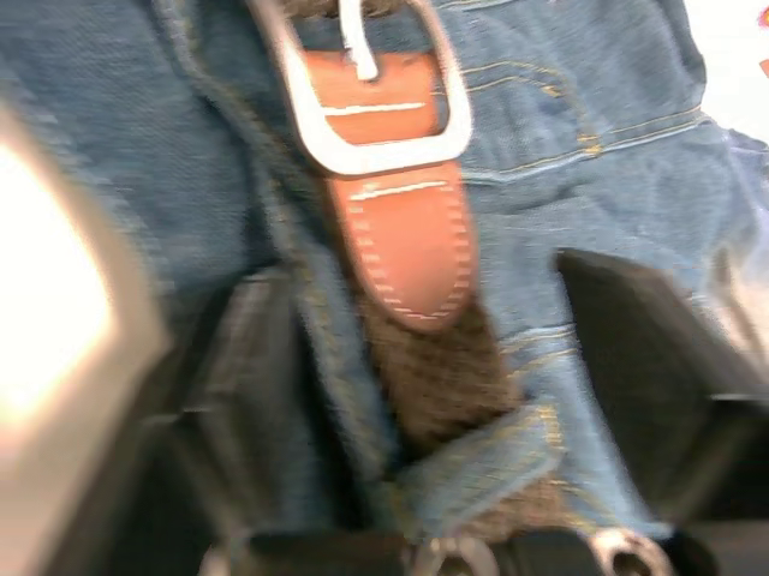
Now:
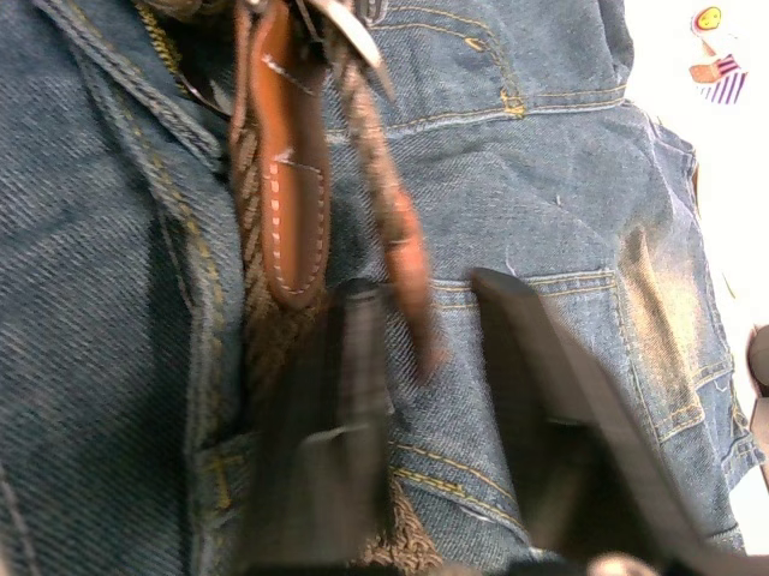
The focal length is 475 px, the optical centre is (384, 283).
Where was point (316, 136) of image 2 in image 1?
moved
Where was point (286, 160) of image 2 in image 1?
moved
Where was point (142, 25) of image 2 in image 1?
moved
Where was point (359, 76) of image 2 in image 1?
moved
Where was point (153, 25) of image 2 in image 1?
moved
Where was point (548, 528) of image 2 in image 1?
on the gripper
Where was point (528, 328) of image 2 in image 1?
on the gripper
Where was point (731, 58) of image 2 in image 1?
out of view
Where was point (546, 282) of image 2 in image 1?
hidden
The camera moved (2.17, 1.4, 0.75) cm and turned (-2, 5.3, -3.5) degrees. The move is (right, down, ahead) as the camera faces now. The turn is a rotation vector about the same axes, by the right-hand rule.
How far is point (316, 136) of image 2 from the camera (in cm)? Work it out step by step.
Same point in image 1: it moved, so can't triangulate
Depth by eye ~ 10.4 cm
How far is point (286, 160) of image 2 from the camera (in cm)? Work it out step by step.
Same point in image 1: it moved, so can't triangulate
Depth by eye ~ 9.8 cm
